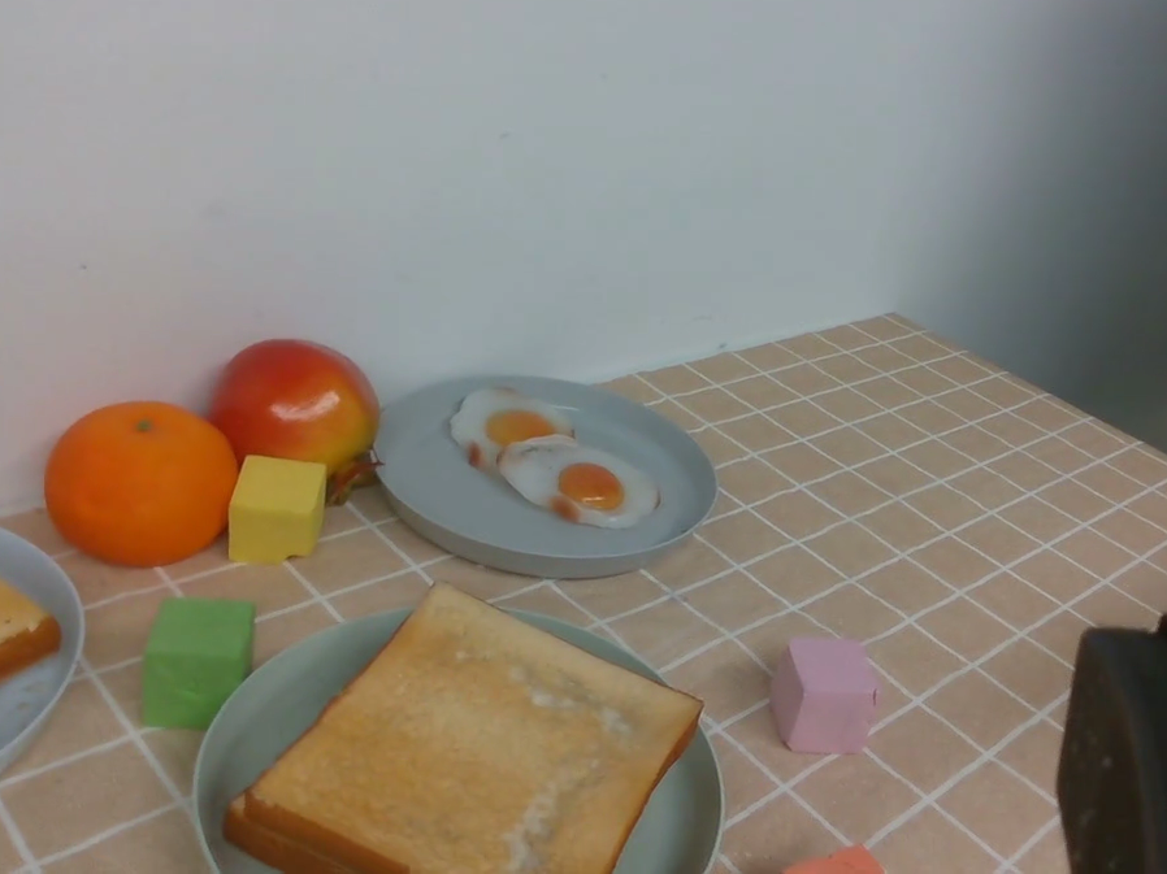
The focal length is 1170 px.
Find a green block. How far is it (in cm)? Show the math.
Location: (196, 661)
Opposite edges: (193, 728), (201, 599)
Span in the image = sqrt((201 - 193)^2 + (728 - 599)^2) = 129 px
Actual span: about 5.0 cm
Depth = focal length * actual span / span in the image = 1170 * 5.0 / 129 = 45.3 cm
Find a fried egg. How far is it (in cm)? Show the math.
Location: (571, 479)
Opposite edges: (503, 452), (650, 512)
Span in the image = sqrt((650 - 503)^2 + (512 - 452)^2) = 159 px
Actual span: about 9.0 cm
Depth = focal length * actual span / span in the image = 1170 * 9.0 / 159 = 66.2 cm
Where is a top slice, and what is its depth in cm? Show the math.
Location: (478, 765)
Opposite edges: (337, 698), (629, 832)
Span in the image = sqrt((629 - 337)^2 + (832 - 698)^2) = 321 px
Actual span: about 11.5 cm
Depth = focal length * actual span / span in the image = 1170 * 11.5 / 321 = 41.9 cm
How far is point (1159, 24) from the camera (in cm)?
100.6
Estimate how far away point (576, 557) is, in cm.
59.7
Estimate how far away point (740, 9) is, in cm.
69.6
